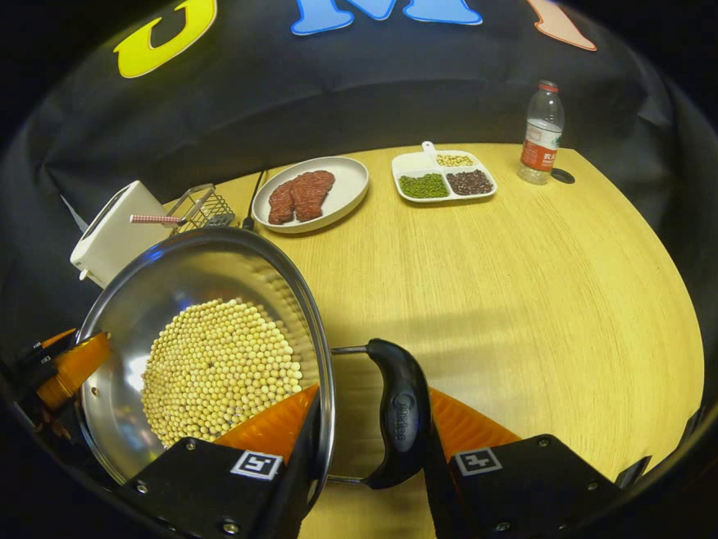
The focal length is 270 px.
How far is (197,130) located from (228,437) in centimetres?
58.4

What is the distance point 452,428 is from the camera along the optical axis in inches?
3.27

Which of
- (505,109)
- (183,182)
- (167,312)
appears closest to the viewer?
(167,312)

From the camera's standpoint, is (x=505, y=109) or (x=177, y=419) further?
(x=505, y=109)

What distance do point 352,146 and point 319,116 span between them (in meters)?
0.094

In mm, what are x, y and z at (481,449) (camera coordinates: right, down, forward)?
(41, 67, 60)

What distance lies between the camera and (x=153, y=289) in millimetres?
198

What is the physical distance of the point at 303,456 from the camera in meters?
0.071

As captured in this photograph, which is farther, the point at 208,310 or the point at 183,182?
the point at 183,182

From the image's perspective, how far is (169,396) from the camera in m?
0.158

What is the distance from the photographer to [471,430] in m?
0.079

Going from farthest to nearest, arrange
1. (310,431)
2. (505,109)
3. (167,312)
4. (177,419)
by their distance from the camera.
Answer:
(505,109), (167,312), (177,419), (310,431)

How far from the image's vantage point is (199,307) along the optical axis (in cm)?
21.3

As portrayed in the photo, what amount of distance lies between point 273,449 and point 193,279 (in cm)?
19.1

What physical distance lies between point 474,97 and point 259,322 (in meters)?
0.503

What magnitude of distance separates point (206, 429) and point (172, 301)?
0.463 feet

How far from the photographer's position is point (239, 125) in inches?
15.69

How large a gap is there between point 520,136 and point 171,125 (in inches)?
28.02

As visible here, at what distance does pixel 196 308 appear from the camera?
21.3cm

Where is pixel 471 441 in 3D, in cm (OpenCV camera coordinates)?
(4.2, 7.2, 7.1)

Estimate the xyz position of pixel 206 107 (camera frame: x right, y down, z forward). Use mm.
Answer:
(-292, -359, 348)

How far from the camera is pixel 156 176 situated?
1.567 ft

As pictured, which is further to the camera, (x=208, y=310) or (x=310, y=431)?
(x=208, y=310)
